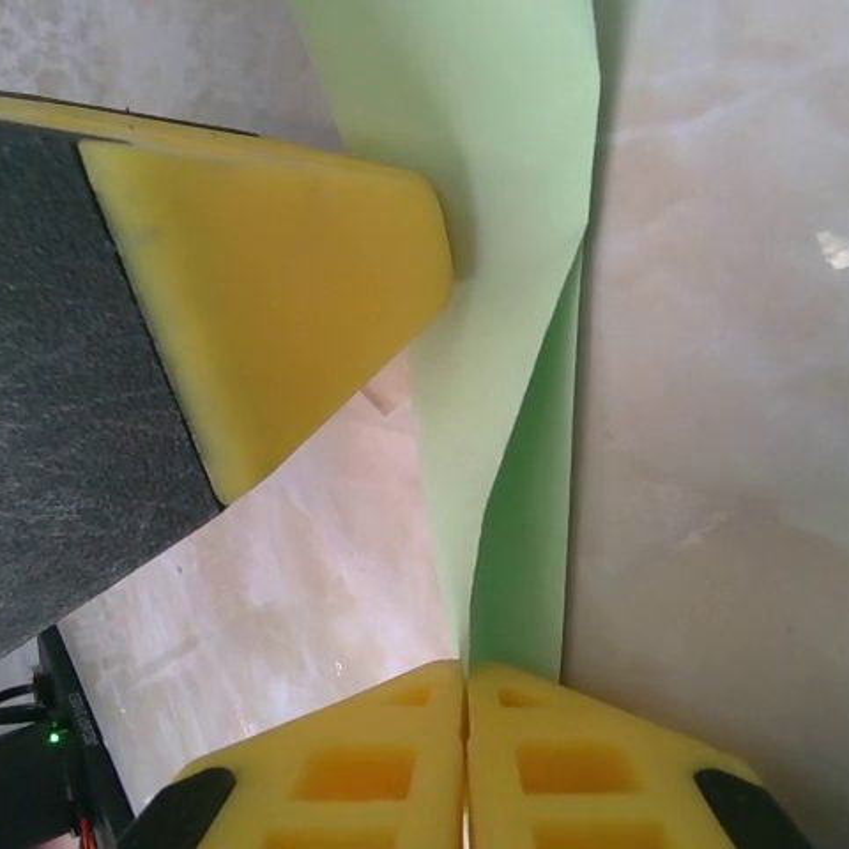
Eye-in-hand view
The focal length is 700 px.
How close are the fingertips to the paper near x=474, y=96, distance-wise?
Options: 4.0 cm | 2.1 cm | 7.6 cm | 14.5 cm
7.6 cm

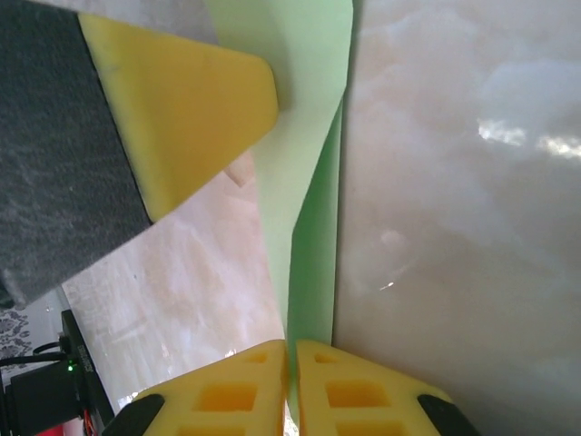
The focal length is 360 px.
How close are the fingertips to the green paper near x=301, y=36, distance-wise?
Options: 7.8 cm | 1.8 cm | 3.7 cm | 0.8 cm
7.8 cm

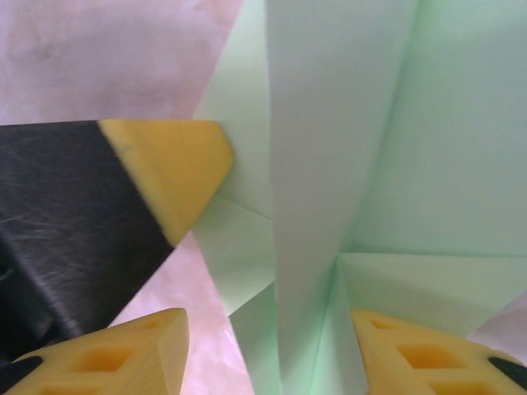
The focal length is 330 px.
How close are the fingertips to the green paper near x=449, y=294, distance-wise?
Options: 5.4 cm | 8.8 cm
5.4 cm

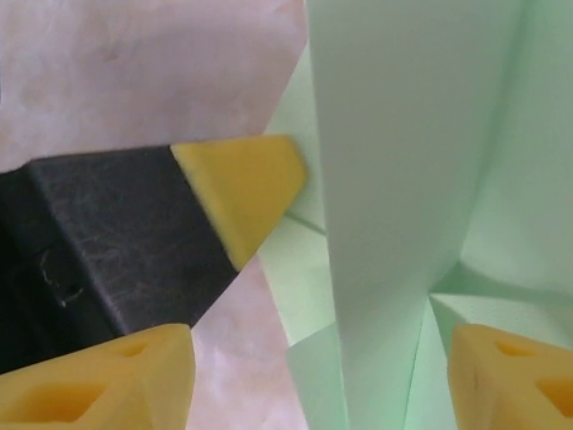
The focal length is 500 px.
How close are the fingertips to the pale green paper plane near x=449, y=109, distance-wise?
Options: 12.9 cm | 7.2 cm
7.2 cm

